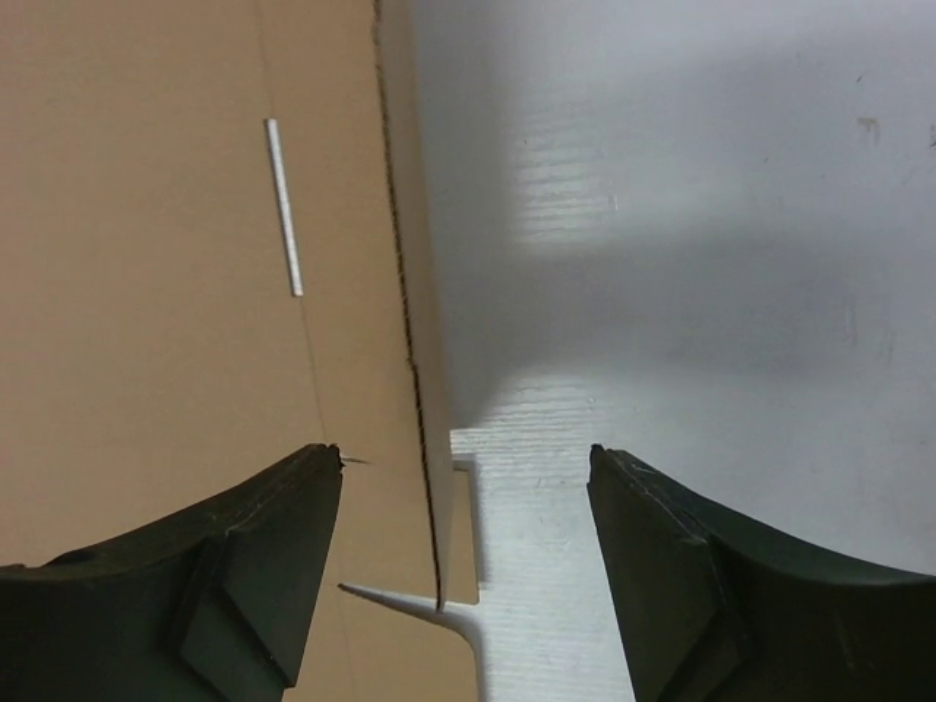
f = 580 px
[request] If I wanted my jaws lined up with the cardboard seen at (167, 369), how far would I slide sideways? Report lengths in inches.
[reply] 4.5 inches to the left
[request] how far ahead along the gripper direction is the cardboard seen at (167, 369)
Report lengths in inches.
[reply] around 2.3 inches
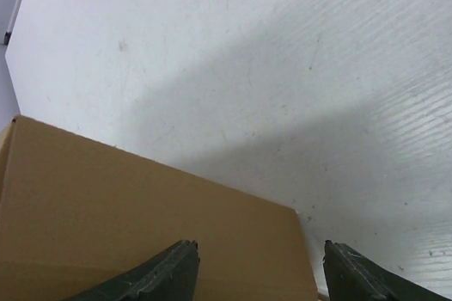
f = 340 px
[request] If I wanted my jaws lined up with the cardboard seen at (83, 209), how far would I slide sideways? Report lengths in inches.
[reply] 2.7 inches to the left
